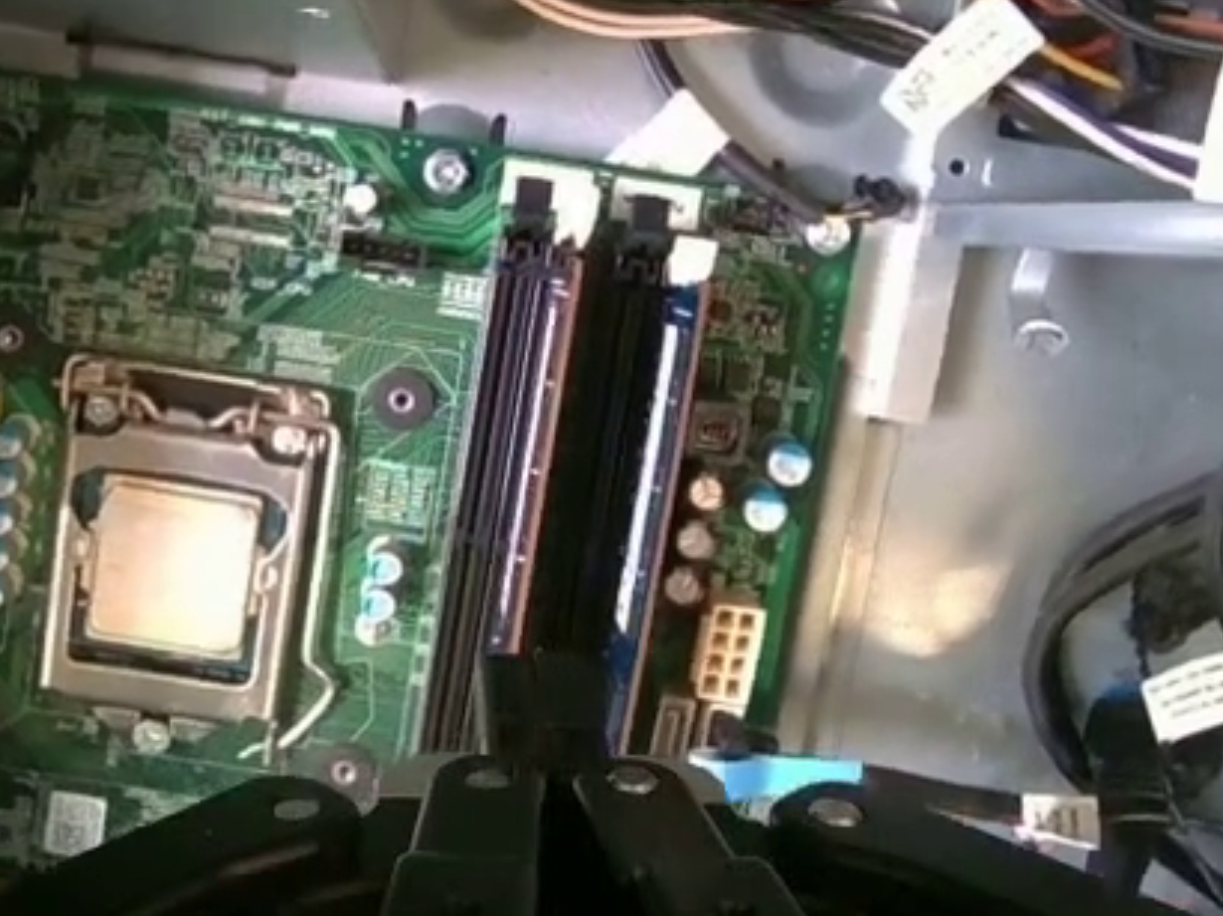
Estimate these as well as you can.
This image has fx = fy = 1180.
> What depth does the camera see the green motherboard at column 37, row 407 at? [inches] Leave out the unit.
8.8
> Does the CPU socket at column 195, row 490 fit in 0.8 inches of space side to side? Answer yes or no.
No
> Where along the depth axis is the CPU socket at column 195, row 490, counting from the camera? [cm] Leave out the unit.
22.0
